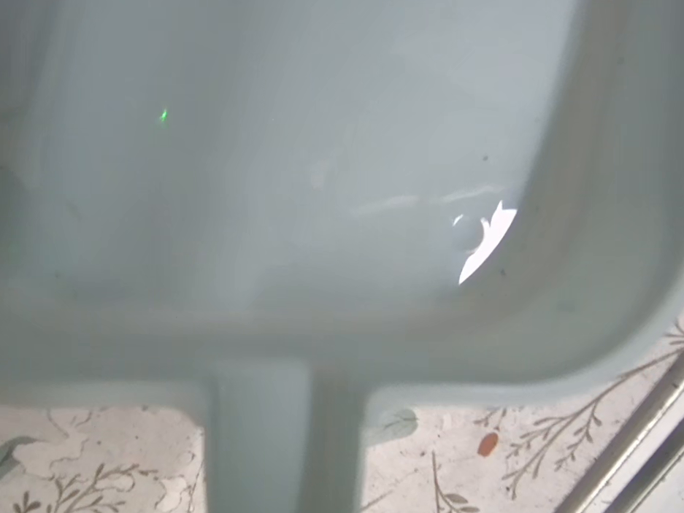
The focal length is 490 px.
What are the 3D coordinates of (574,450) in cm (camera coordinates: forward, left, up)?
(16.8, -7.4, -6.0)

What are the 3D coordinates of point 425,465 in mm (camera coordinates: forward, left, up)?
(159, -26, -64)

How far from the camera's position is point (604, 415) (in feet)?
0.543

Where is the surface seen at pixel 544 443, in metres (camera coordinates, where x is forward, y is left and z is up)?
(0.165, -0.063, -0.057)

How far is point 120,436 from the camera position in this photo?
0.448 feet

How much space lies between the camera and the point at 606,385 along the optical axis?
0.162 m

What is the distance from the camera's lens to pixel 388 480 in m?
0.158

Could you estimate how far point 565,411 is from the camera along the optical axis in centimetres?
16.2

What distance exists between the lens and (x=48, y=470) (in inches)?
5.33

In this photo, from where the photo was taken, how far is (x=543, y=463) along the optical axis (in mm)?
167

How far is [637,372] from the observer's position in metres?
0.163

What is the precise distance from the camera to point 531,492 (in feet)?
0.559
